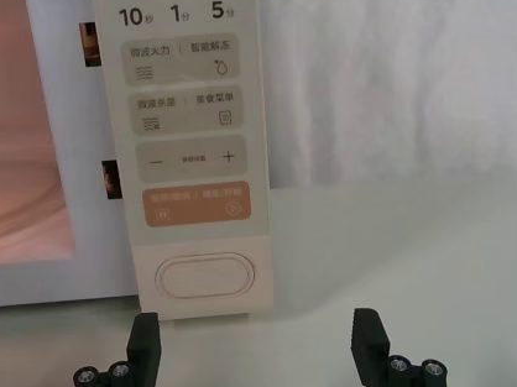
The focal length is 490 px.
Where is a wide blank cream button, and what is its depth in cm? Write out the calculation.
Location: (215, 275)
Endpoints: (156, 279), (253, 273)
Apparent size = √((253 - 156)² + (279 - 273)²) = 97 px
Physical size ≈ 5.7 cm
Distance from the camera = focal length × physical size / apparent size = 490 × 5.7 / 97 = 28.8 cm
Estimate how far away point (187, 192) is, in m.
0.265
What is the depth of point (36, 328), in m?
0.315
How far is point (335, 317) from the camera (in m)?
0.308
